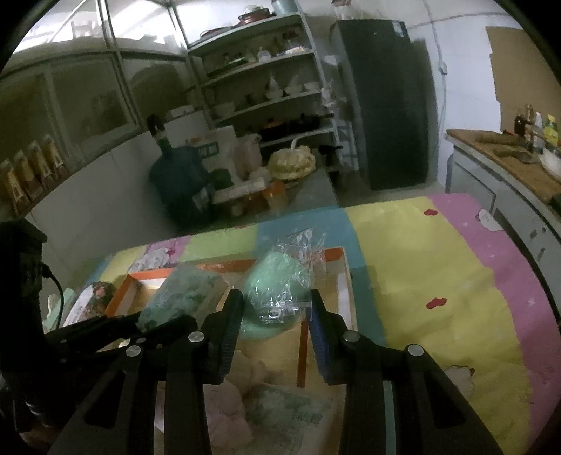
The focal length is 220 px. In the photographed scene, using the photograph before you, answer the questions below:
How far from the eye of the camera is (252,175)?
3.971ft

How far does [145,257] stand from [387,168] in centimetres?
182.7

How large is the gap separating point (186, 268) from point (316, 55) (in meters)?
1.799

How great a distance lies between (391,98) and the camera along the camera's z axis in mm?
1204

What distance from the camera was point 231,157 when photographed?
1.212m

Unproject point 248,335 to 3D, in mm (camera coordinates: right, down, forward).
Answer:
(-17, 59, 122)

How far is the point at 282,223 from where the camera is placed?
1.032ft

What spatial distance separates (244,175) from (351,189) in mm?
1024

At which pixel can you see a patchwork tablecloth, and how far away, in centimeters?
(438,263), 17.6 centimeters

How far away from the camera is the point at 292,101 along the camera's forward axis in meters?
1.671

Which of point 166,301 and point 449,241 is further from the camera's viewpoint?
point 449,241

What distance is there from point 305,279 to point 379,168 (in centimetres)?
181.7

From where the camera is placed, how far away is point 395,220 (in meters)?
0.245

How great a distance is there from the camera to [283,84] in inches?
60.38

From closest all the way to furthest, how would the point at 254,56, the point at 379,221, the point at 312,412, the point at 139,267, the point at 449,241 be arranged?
the point at 312,412 < the point at 449,241 < the point at 379,221 < the point at 139,267 < the point at 254,56

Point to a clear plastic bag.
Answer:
[280,284]

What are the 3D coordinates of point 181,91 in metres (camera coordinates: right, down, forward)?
(-0.799, -1.248, 1.387)

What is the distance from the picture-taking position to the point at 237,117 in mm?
1735

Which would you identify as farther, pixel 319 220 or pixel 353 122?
pixel 353 122
